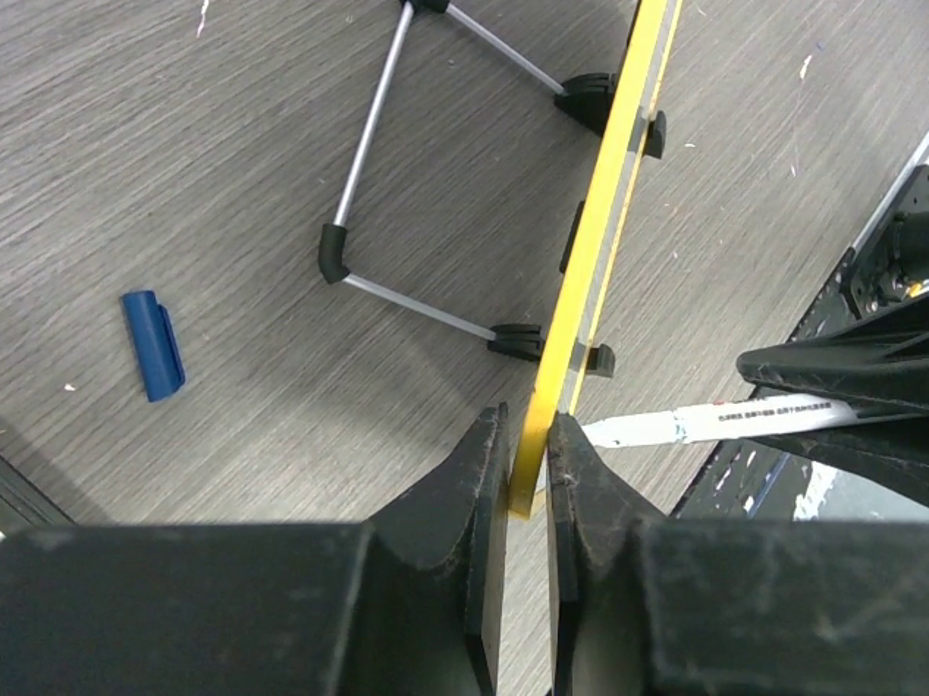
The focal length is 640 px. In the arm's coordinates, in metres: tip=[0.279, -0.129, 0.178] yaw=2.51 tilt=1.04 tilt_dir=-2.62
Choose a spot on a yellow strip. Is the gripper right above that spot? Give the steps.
Yellow strip: at (532, 445)
Where the gripper would land: (316, 398)
Gap right in the image ≈ -0.007 m, ignoring height (the point only appears right of the landing spot because of the viewpoint)
Gap up in the image ≈ -0.004 m
Image right, in the arm's axes = (cos(yaw), sin(yaw)) = (cos(2.51), sin(2.51)) = (-0.807, 0.590)
Image up, in the arm's axes = (-sin(yaw), cos(yaw)) = (-0.590, -0.807)
Move = gap right × image right + gap up × image up = -0.007 × (-0.807, 0.590) + (-0.004) × (-0.590, -0.807) = (0.008, -0.001) m
New position = tip + move = (0.279, -0.129) + (0.008, -0.001) = (0.287, -0.130) m
Length of the move = √(0.008² + (-0.001)²) = 0.008 m
Lined up (within 0.02 m)? 0.008 < 0.02, so yes
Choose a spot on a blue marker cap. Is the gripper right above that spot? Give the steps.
Blue marker cap: at (147, 314)
Where the gripper would land: (316, 398)
Gap right in the image ≈ -0.068 m
Gap up in the image ≈ 0.033 m
Image right, in the arm's axes = (cos(yaw), sin(yaw)) = (cos(2.51), sin(2.51)) = (-0.807, 0.590)
Image up, in the arm's axes = (-sin(yaw), cos(yaw)) = (-0.590, -0.807)
Move = gap right × image right + gap up × image up = -0.068 × (-0.807, 0.590) + 0.033 × (-0.590, -0.807) = (0.035, -0.067) m
New position = tip + move = (0.279, -0.129) + (0.035, -0.067) = (0.314, -0.196) m
Length of the move = √(0.035² + (-0.067)²) = 0.076 m
Lined up (within 0.02 m)? 0.076 ≥ 0.02, so no
